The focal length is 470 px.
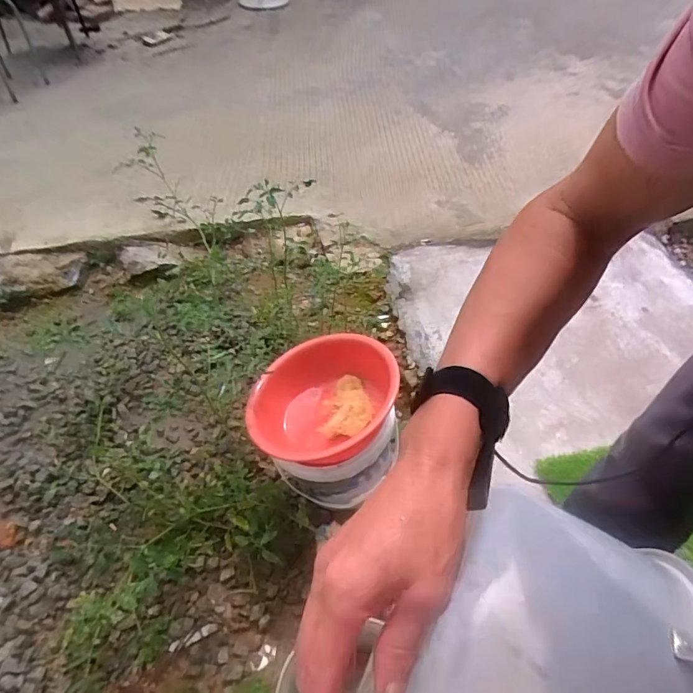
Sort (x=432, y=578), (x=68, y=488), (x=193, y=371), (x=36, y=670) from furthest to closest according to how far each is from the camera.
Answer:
1. (x=193, y=371)
2. (x=68, y=488)
3. (x=36, y=670)
4. (x=432, y=578)

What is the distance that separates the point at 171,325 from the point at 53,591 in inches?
32.51

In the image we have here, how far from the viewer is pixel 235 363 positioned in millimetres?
1477

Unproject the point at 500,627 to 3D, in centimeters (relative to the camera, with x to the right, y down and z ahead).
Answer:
(12.6, 23.0, 38.5)

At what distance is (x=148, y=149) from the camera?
1771mm

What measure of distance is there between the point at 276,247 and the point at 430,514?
4.790 ft

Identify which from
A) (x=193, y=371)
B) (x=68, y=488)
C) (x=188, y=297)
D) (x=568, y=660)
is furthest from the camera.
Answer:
(x=188, y=297)

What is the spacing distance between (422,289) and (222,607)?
105.7 cm

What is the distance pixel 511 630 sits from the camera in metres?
0.38

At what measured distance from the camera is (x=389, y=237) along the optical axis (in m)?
1.76

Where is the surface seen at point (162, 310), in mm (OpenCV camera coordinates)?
(-639, -127, 1639)

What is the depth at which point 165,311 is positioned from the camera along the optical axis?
163.9 centimetres

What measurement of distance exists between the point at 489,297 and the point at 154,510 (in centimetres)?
110.2

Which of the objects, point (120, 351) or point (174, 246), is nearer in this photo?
point (120, 351)

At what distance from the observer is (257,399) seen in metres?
0.98

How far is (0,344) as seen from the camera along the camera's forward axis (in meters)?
1.54

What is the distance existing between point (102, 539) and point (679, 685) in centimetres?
116.4

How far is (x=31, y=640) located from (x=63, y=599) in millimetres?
87

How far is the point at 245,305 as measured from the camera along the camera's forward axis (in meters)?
1.59

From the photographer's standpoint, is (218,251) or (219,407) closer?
(219,407)

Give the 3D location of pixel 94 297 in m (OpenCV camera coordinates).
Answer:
(-0.913, -0.179, 1.710)

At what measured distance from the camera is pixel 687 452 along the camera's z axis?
566mm

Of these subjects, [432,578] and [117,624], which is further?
[117,624]
